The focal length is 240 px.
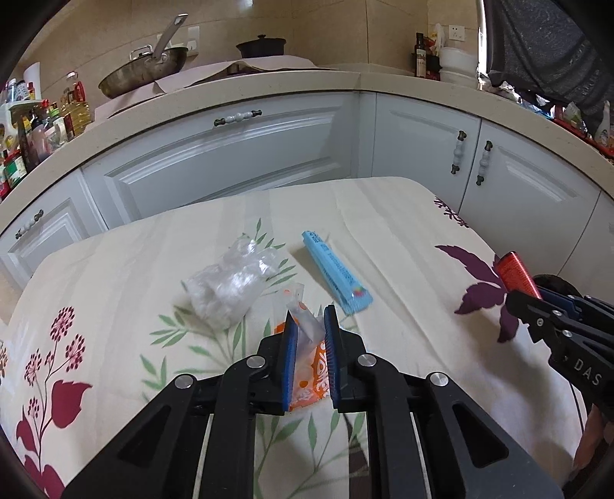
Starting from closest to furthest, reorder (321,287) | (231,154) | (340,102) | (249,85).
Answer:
(321,287) < (249,85) < (231,154) < (340,102)

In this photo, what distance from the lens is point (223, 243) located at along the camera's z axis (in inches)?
9.17

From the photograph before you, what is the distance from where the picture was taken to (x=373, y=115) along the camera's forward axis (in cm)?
62.8

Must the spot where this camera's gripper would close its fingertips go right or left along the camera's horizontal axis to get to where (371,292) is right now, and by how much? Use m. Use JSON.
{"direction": "right", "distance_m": 0.049}

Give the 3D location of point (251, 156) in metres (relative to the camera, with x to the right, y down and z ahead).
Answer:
(-0.153, -0.261, 0.557)

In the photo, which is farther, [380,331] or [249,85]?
[249,85]

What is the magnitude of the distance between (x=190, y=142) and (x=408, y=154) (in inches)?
23.06

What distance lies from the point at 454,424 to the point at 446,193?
0.655 meters

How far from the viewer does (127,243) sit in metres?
0.248

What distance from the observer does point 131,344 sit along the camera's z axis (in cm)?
14.5

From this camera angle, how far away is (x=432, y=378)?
62mm

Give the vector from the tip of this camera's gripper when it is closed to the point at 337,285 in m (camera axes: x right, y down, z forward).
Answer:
(0.021, -0.014, 0.047)

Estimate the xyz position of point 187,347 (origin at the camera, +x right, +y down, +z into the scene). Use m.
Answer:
(-0.090, 0.066, 0.148)

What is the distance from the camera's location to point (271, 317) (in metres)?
0.167

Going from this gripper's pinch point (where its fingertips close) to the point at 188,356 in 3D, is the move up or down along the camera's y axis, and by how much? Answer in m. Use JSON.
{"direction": "down", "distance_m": 0.036}

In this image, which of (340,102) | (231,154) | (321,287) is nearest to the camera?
(321,287)

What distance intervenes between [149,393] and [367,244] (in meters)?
0.227

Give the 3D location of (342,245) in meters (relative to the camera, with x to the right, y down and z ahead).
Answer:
(0.031, -0.012, 0.222)

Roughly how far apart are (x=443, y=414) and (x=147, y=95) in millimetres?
744

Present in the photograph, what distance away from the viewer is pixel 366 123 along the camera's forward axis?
0.666 m

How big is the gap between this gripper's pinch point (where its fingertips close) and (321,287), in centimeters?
5.8

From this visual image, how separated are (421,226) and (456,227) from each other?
4.8 centimetres

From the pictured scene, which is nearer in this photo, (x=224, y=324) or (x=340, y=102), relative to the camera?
(x=224, y=324)

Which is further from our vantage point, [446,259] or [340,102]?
[340,102]

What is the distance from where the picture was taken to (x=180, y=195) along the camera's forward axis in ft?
1.638

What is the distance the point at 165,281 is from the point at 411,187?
337 millimetres

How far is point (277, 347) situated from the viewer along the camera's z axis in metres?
0.086
